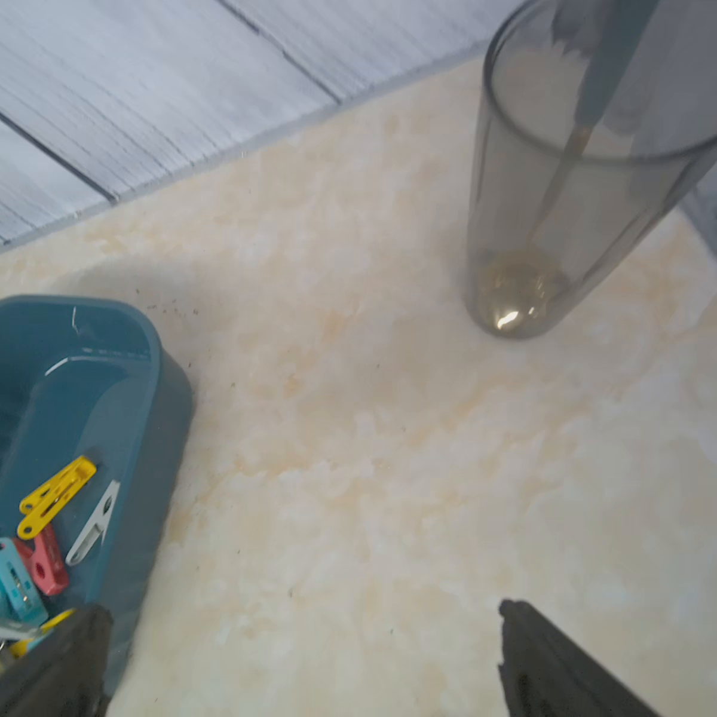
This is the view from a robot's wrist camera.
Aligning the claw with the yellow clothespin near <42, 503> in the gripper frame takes 7 in to the left and 4 in down.
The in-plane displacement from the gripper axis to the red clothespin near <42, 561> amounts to 7 in to the left and 5 in down.
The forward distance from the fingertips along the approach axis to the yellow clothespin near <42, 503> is 6 in.
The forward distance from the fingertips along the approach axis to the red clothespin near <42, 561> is 5 in.
